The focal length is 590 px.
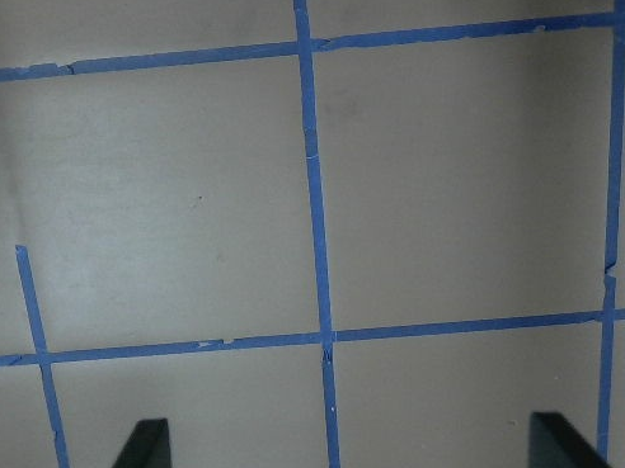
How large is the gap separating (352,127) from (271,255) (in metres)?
0.123

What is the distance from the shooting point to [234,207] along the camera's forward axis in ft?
1.551

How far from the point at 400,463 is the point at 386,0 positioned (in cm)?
39.3

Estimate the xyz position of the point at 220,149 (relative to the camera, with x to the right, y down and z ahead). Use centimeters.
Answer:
(-7.2, -6.7, 46.0)

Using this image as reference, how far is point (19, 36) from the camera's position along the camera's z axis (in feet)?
1.433

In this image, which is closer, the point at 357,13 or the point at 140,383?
the point at 357,13

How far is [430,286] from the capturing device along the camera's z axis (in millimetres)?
492

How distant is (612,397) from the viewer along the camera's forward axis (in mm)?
520

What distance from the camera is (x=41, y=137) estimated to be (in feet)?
1.499

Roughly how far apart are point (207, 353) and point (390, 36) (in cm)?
29.9

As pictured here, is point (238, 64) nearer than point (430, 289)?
Yes

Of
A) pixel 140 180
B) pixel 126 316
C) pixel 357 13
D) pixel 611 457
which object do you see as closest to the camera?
pixel 357 13

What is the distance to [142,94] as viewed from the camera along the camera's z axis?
17.67 inches

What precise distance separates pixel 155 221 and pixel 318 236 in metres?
0.132

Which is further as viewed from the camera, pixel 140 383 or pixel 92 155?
pixel 140 383

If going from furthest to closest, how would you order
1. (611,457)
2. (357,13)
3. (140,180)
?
(611,457), (140,180), (357,13)

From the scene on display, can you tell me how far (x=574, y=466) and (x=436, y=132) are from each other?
0.362 meters

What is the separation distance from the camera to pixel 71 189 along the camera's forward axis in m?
0.468

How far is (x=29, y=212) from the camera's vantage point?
47.3 cm

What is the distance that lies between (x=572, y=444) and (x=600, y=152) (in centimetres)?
39.1

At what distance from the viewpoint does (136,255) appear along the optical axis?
48.3 centimetres

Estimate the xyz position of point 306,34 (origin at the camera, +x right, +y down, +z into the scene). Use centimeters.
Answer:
(-0.4, -14.9, 43.8)

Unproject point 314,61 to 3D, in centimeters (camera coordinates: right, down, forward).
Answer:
(0.1, -13.1, 44.3)
